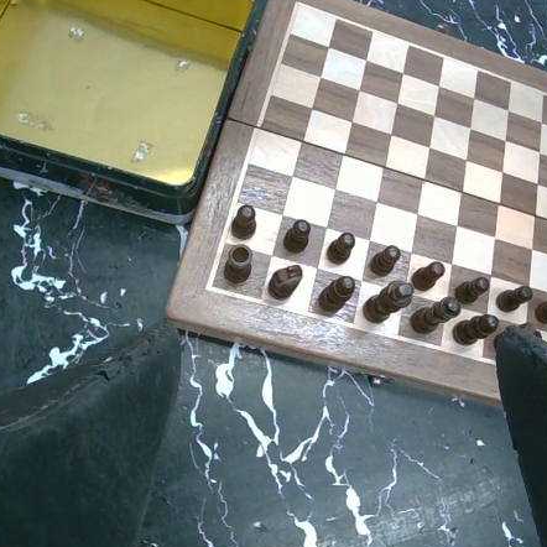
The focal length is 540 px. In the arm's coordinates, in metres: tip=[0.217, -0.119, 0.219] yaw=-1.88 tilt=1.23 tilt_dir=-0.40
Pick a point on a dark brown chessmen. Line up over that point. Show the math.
Dark brown chessmen: at (433, 316)
Where the gripper would land: (255, 404)
Error right in the image ≈ 0.102 m
Error up in the image ≈ 0.052 m
Image right, in the arm's axes = (cos(yaw), sin(yaw)) = (cos(-1.88), sin(-1.88)) = (-0.304, -0.953)
Image up, in the arm's axes = (-sin(yaw), cos(yaw)) = (0.953, -0.304)
Move = error right * image right + error up * image up = 0.102 * (-0.304, -0.953) + 0.052 * (0.953, -0.304) = (0.019, -0.113) m
Target = tip + move = (0.217, -0.119) + (0.019, -0.113) = (0.236, -0.232) m
Length of the move = sqrt(0.019^2 + (-0.113)^2) = 0.115 m
Lined up already (within 0.02 m)? 0.115 >= 0.02, so no
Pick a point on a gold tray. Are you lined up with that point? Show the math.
Gold tray: at (72, 60)
Where the gripper would land: (255, 404)
Error right in the image ≈ -0.145 m
Error up in the image ≈ 0.233 m
Image right, in the arm's axes = (cos(yaw), sin(yaw)) = (cos(-1.88), sin(-1.88)) = (-0.304, -0.953)
Image up, in the arm's axes = (-sin(yaw), cos(yaw)) = (0.953, -0.304)
Move = error right * image right + error up * image up = -0.145 * (-0.304, -0.953) + 0.233 * (0.953, -0.304) = (0.266, 0.067) m
Target = tip + move = (0.217, -0.119) + (0.266, 0.067) = (0.483, -0.052) m
Length of the move = sqrt(0.266^2 + 0.067^2) = 0.274 m
Lined up (within 0.02 m)? 0.274 >= 0.02, so no
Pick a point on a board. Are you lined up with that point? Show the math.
Board: at (404, 140)
Where the gripper would land: (255, 404)
Error right in the image ≈ 0.094 m
Error up in the image ≈ 0.192 m
Image right, in the arm's axes = (cos(yaw), sin(yaw)) = (cos(-1.88), sin(-1.88)) = (-0.304, -0.953)
Image up, in the arm's axes = (-sin(yaw), cos(yaw)) = (0.953, -0.304)
Move = error right * image right + error up * image up = 0.094 * (-0.304, -0.953) + 0.192 * (0.953, -0.304) = (0.154, -0.148) m
Target = tip + move = (0.217, -0.119) + (0.154, -0.148) = (0.371, -0.267) m
Length of the move = sqrt(0.154^2 + (-0.148)^2) = 0.214 m
Lined up (within 0.02 m)? 0.214 >= 0.02, so no
